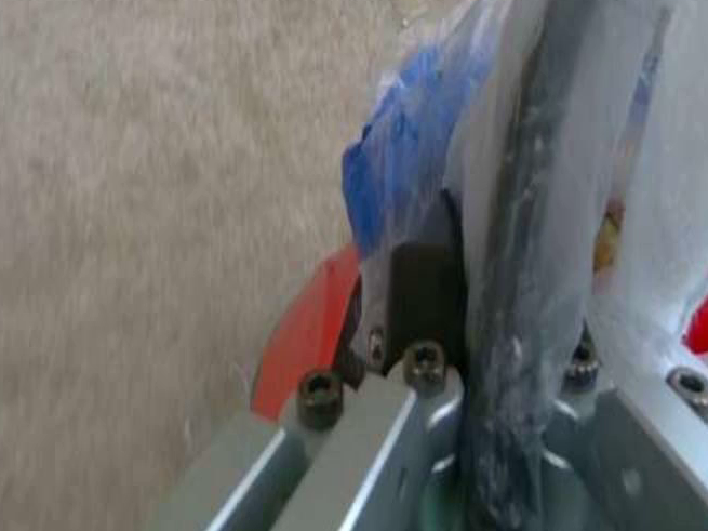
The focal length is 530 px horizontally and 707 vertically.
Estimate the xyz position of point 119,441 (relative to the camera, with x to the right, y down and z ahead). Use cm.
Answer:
(-14.3, 8.1, 35.0)

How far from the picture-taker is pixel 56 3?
0.43 meters

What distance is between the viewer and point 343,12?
0.54m

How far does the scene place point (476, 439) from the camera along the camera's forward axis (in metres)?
0.09

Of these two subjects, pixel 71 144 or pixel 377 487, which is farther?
pixel 71 144

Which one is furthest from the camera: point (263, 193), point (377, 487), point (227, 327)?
point (263, 193)

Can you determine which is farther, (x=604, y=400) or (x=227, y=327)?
(x=227, y=327)

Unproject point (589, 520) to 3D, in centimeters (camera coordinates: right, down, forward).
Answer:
(4.3, 3.5, 9.4)

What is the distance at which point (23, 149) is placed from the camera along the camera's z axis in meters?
0.39

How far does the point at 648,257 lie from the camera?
0.10 metres

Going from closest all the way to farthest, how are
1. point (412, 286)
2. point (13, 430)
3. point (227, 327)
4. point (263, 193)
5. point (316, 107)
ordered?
point (412, 286)
point (13, 430)
point (227, 327)
point (263, 193)
point (316, 107)

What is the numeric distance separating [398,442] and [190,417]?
0.32 m

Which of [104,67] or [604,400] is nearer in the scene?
[604,400]

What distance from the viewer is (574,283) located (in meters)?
0.09

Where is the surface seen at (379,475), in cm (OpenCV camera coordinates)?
(0.4, 2.2, 7.4)

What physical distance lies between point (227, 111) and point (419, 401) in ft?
1.30

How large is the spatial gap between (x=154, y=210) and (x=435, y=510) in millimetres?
353

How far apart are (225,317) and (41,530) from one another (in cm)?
13.9

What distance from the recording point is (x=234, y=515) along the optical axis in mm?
73

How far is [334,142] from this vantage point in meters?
0.48

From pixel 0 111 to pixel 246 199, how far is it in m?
0.17

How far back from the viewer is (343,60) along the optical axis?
517 millimetres

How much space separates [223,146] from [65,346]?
0.16 metres
